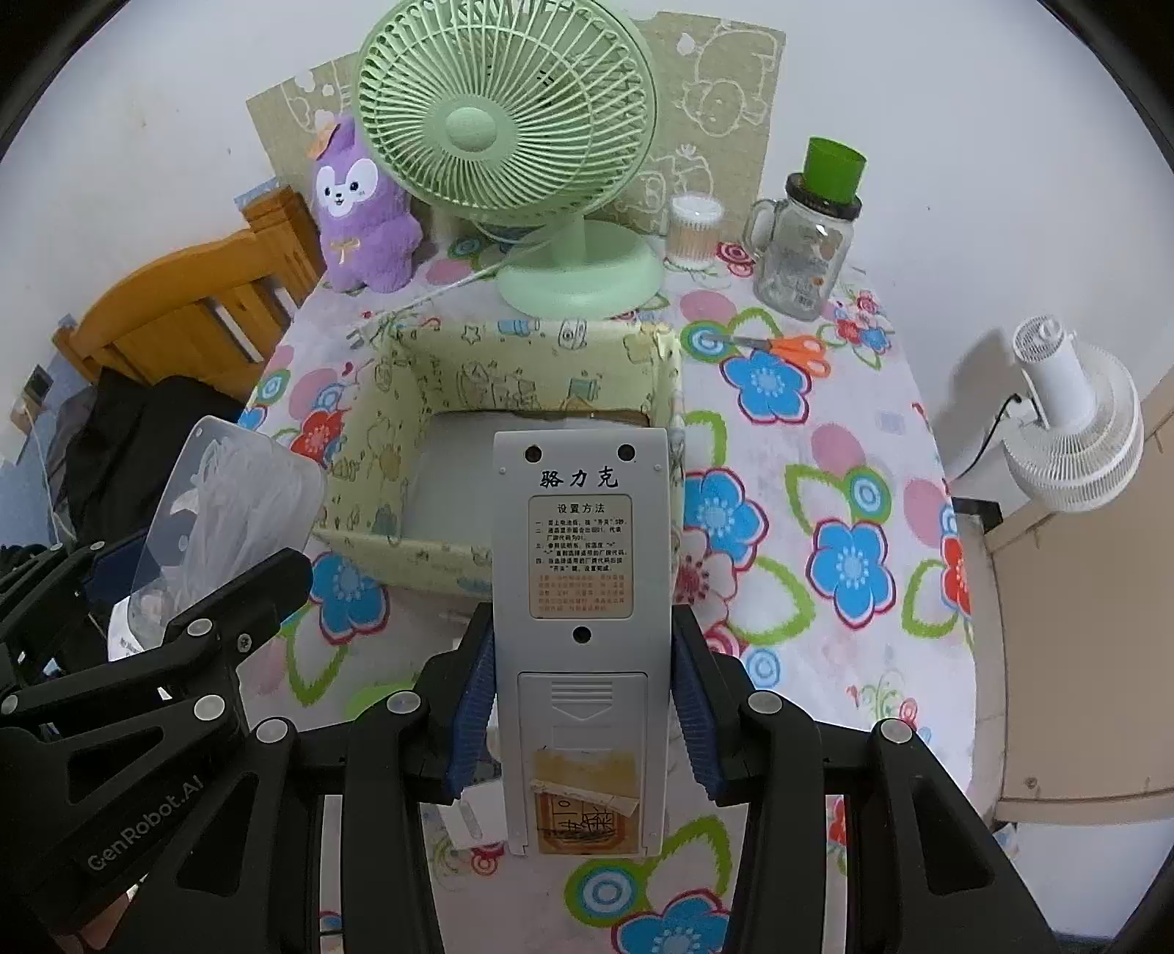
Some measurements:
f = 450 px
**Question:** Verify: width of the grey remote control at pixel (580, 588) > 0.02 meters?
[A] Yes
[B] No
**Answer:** [A] Yes

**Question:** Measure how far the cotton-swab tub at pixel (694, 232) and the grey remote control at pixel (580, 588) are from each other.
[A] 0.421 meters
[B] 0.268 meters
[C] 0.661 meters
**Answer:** [A] 0.421 meters

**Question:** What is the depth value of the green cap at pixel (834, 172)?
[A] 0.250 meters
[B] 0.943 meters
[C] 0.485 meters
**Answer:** [A] 0.250 meters

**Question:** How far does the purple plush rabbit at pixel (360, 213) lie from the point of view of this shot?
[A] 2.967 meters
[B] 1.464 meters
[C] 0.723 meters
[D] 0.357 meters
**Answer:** [D] 0.357 meters

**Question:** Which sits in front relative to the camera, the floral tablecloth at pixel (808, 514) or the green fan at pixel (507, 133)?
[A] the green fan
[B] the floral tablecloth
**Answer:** [A] the green fan

